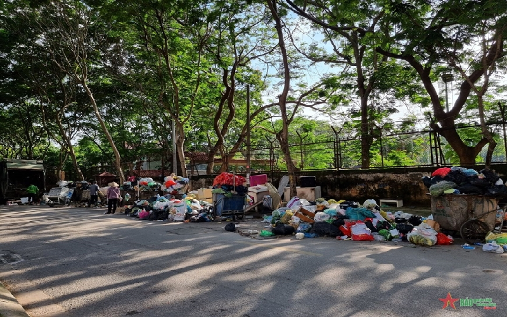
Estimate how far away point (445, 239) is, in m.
7.46
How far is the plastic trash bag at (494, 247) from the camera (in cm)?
663.3
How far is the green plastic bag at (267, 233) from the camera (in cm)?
896.1
